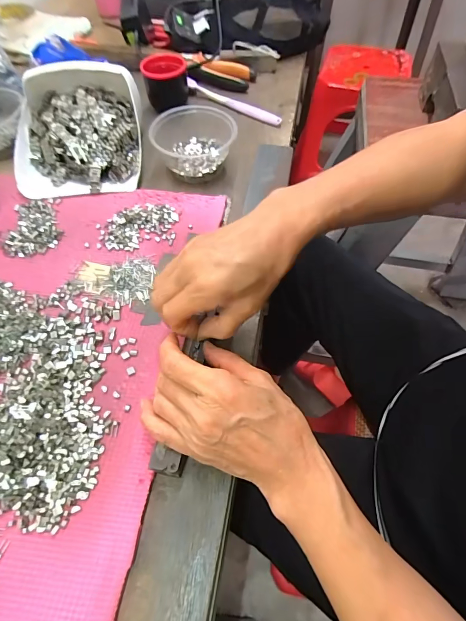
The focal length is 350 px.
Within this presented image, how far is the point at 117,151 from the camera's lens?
0.447m

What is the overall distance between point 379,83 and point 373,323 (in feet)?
1.473

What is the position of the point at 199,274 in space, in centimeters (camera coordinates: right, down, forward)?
(-2.3, -2.4, 24.2)

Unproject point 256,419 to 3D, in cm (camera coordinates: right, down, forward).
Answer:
(1.6, 7.3, 23.6)

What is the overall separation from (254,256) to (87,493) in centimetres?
21.5

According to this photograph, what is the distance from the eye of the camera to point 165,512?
0.269 meters

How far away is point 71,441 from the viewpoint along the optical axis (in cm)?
28.1

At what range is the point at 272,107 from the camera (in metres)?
0.558

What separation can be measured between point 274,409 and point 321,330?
1.180 feet

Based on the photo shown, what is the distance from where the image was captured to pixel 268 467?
24.0 centimetres

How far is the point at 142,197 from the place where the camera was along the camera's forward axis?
43.4 cm

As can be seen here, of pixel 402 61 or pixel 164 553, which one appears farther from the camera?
pixel 402 61

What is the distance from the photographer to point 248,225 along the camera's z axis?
0.263 metres

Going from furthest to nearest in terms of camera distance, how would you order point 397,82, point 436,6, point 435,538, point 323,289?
point 436,6
point 397,82
point 323,289
point 435,538

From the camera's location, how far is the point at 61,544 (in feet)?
0.816

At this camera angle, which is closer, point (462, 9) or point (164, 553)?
point (164, 553)

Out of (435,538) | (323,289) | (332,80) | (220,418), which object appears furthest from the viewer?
(332,80)

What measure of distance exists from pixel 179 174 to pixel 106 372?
10.76 inches

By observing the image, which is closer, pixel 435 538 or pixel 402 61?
pixel 435 538

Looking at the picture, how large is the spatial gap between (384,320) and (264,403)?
381mm

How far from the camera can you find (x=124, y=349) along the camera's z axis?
325 mm

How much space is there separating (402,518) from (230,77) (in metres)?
0.642

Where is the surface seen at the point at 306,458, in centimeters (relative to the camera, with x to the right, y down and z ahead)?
(5.0, 10.1, 24.0)
